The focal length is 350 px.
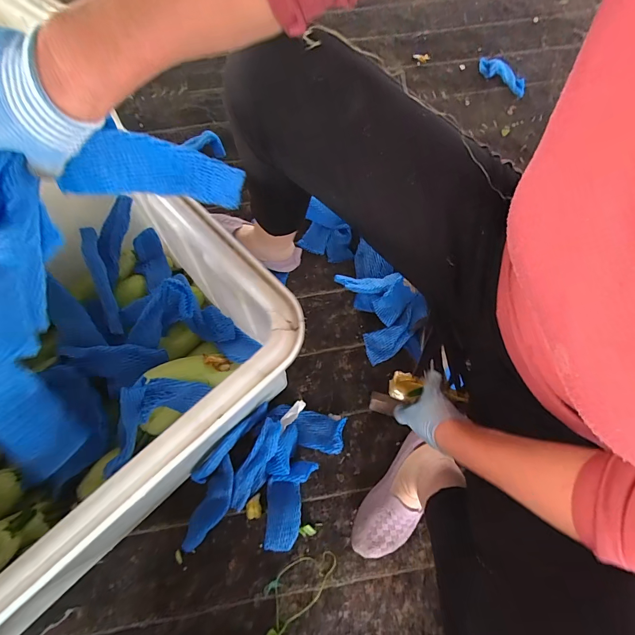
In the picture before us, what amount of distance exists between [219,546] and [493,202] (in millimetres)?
655

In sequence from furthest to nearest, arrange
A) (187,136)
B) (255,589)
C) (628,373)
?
1. (187,136)
2. (255,589)
3. (628,373)

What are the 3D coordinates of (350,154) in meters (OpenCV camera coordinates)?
(0.033, -0.163, 0.355)

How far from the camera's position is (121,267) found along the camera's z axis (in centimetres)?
63.7

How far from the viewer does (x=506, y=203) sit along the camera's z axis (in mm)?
384

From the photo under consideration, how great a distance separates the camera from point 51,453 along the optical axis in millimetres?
331

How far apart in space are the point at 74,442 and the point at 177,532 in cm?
35.3

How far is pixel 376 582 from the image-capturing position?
576mm

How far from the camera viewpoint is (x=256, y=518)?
600 millimetres

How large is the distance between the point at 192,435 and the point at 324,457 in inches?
14.76

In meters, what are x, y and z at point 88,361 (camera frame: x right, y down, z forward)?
(-0.347, 0.067, 0.535)

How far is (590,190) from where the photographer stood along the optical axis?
0.185 meters

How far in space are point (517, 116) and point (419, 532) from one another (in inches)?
39.15

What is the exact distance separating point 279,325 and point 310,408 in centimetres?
35.7

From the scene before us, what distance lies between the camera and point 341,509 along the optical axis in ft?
2.017

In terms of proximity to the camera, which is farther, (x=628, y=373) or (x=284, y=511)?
(x=284, y=511)

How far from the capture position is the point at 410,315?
684mm

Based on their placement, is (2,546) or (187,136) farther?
(187,136)

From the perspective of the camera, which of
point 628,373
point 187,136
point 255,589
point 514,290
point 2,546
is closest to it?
point 628,373

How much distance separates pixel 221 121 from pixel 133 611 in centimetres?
100.0

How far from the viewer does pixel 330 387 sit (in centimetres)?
68.0

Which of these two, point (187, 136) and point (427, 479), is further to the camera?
point (187, 136)

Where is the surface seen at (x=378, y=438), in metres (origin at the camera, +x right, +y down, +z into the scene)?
(0.113, 0.226, 0.660)
